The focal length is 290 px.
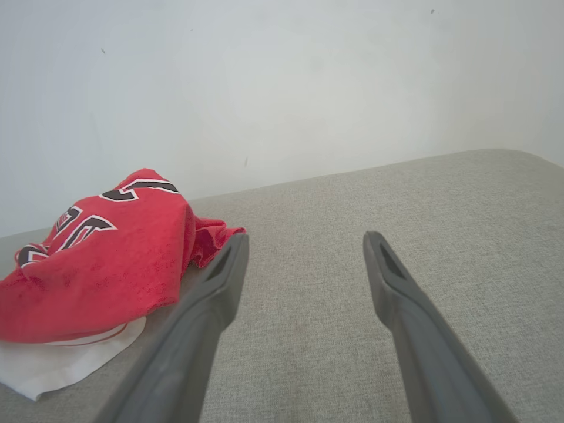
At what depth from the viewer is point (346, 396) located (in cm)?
15.5

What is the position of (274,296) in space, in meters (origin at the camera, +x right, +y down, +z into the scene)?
(-0.006, 0.070, 0.232)

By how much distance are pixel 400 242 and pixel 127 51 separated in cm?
57.5

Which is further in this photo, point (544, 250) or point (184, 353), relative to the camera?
point (544, 250)

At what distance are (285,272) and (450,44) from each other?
51.8 centimetres

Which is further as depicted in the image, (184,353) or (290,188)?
(290,188)

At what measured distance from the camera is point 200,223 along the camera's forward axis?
0.914ft

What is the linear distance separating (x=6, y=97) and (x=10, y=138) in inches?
3.30

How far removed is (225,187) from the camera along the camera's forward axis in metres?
0.646

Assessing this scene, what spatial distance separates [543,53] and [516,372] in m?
0.616

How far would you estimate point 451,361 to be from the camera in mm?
55

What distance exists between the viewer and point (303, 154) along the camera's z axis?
601 mm

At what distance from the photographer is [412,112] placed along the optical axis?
0.545 meters

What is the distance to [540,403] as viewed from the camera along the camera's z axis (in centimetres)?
12.4

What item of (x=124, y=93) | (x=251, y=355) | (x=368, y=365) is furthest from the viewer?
(x=124, y=93)

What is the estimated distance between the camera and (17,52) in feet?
1.861

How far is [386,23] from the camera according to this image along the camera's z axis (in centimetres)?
49.1

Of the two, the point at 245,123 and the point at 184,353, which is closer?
the point at 184,353

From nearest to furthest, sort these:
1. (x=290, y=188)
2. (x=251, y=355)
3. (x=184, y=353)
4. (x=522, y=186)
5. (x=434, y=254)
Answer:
(x=184, y=353) < (x=251, y=355) < (x=434, y=254) < (x=522, y=186) < (x=290, y=188)

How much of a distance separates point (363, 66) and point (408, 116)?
129mm

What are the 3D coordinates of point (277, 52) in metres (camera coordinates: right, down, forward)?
(-0.005, -0.280, 0.529)

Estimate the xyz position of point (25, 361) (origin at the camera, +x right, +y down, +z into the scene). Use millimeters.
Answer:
(-197, 114, 224)
